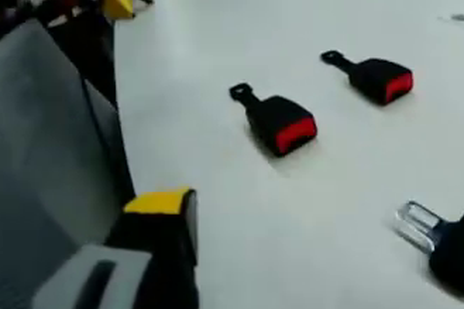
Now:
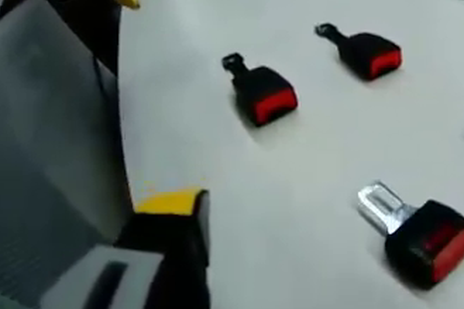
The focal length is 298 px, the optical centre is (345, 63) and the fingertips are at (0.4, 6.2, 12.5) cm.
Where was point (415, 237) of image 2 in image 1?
[457, 250]
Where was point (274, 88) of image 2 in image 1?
[292, 117]
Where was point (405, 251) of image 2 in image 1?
[449, 265]
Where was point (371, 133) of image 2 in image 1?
[394, 155]
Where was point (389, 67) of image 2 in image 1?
[402, 90]
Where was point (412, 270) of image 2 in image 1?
[457, 280]
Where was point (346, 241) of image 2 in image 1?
[383, 261]
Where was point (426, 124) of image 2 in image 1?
[445, 143]
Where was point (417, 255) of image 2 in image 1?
[462, 267]
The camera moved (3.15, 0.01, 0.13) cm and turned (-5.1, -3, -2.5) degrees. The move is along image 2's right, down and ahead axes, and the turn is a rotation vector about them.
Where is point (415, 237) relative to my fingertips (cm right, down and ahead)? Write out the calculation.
Match in image 1: (457, 250)
Lens distortion: too large to triangulate
Depth by eye ≈ 15.3 cm
Right of the camera ≈ 4.1 cm
Down from the camera ≈ 10.4 cm
Offset = (right, down, depth) - fingertips = (4.1, 10.4, 15.3) - (0.4, 6.2, 12.5) = (3.7, 4.2, 2.8) cm
If I closed now, would that point be between the fingertips? no
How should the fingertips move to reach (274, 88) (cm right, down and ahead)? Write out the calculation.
Match in image 1: (292, 117)
Lens distortion: small
With the camera's turn undone = (292, 117) rotated by (5.1, 3, 2.5) degrees = (307, 88)
Parallax in x = 307 - 274 = 33 px
Pixels from centre = 307 - 345 = -38 px
Depth = (focal length · move right - pixels from centre · move ahead) / parallax = (298 · 3.15 - (-38) · 0.13) / 33 = (938.7 - (-4.94)) / 33 = 943.64 / 33 = 28.6 cm
Right of the camera ≈ -7.0 cm
Down from the camera ≈ 2.4 cm
Offset = (right, down, depth) - fingertips = (-7.0, 2.4, 28.6) - (0.4, 6.2, 12.5) = (-7.4, -3.8, 16.1) cm
If I closed now, would that point be between the fingertips? no
